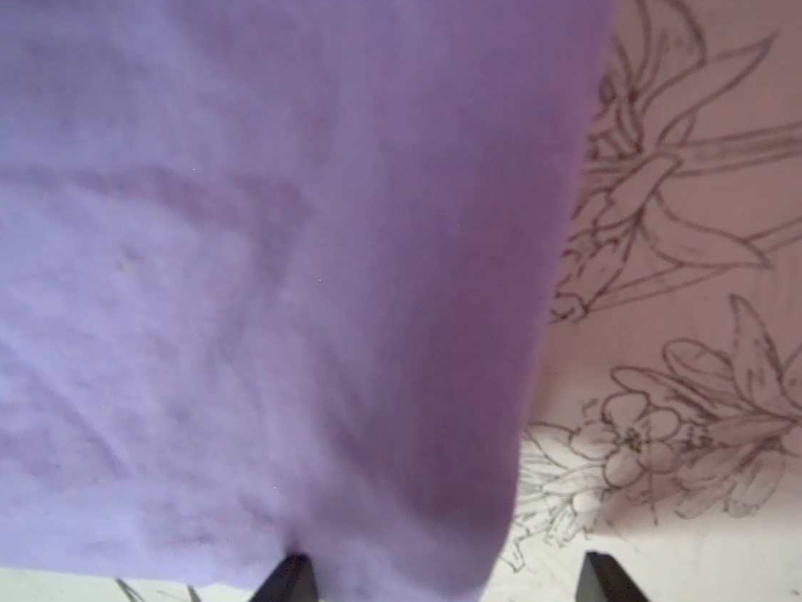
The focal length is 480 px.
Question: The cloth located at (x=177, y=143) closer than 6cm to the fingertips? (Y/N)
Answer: N

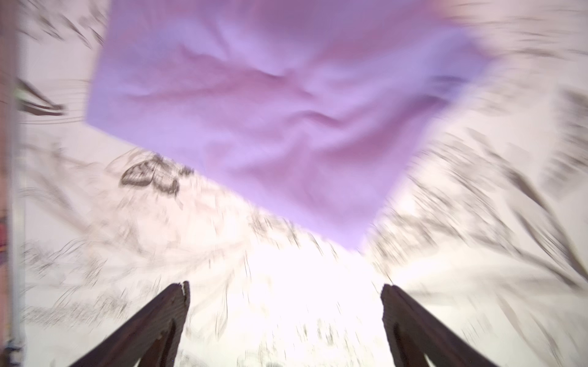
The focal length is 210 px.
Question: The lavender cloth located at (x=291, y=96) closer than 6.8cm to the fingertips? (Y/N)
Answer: N

